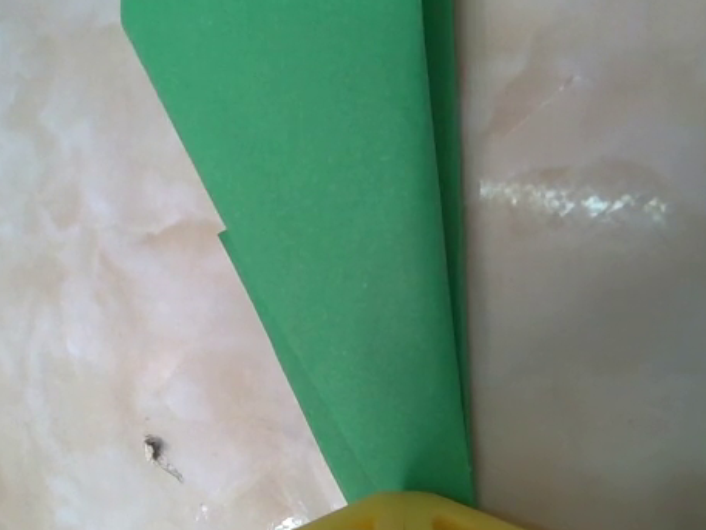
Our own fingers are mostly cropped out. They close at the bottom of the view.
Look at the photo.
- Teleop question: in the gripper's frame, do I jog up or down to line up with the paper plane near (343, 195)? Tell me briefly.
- You'd move up.
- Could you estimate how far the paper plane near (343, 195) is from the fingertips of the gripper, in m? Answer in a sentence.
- The straight-line distance between the gripper tips and the paper plane near (343, 195) is 0.051 m.
